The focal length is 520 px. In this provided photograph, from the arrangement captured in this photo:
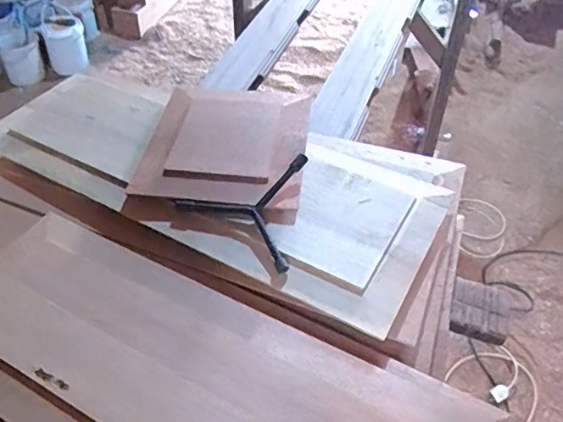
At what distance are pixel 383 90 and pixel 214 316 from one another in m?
1.842

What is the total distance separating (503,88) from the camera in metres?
2.173

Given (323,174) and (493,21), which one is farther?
(493,21)

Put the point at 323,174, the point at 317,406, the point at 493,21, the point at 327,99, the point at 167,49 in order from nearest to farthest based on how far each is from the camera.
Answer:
1. the point at 317,406
2. the point at 323,174
3. the point at 327,99
4. the point at 493,21
5. the point at 167,49

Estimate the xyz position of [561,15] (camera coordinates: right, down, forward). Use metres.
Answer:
(1.121, -0.784, 2.144)

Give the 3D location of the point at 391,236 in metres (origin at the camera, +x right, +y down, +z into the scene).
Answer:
(0.122, 0.029, 0.586)

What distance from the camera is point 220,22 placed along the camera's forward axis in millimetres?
2566

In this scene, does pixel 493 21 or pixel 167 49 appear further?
pixel 167 49

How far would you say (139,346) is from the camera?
1.595 ft

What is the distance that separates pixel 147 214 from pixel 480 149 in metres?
1.661

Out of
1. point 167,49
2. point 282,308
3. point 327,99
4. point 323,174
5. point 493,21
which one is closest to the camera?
point 282,308

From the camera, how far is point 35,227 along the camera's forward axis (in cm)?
59.2

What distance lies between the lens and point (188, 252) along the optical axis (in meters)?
0.589

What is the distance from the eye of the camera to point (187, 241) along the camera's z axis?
58.9 cm

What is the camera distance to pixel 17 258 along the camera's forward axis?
563 mm

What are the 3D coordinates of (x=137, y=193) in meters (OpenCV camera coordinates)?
(-0.173, -0.021, 0.616)

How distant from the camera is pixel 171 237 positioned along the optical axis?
59.6 cm

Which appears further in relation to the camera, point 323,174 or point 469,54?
point 469,54

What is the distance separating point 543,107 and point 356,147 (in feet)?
5.485

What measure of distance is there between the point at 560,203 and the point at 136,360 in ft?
5.774

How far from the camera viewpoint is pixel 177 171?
61.1 cm

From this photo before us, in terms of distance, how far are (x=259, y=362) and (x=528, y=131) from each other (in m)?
1.895

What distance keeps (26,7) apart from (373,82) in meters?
1.727
